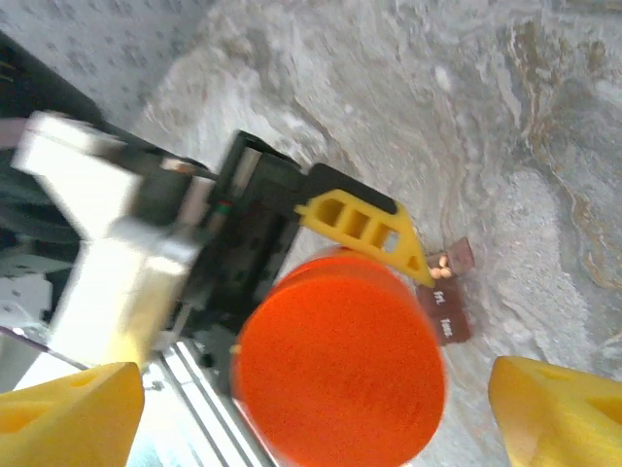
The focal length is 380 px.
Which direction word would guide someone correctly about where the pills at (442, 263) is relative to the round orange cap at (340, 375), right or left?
Right
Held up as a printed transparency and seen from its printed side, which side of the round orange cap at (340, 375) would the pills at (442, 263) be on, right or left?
Right
